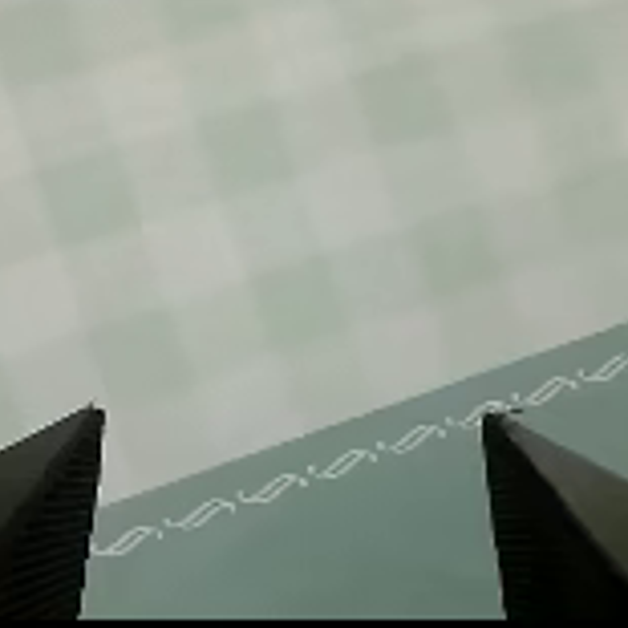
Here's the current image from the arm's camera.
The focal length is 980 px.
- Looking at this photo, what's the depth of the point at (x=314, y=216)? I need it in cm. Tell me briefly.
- The camera is separated from the point at (x=314, y=216) by 45.5 centimeters.
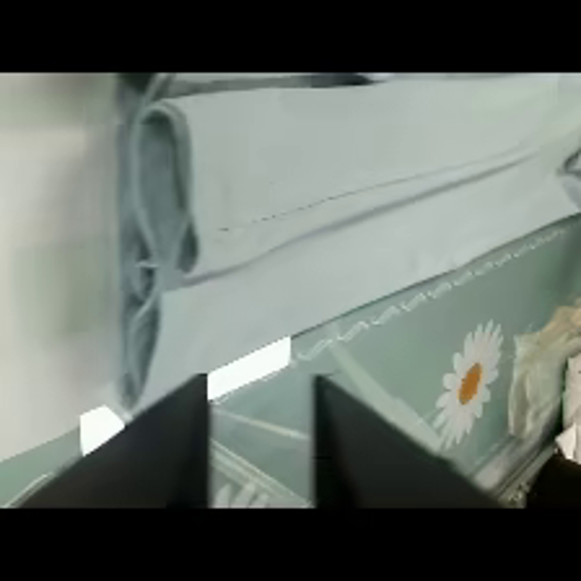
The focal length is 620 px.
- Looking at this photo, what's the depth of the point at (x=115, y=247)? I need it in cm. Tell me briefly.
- The camera is separated from the point at (x=115, y=247) by 24.4 centimeters.
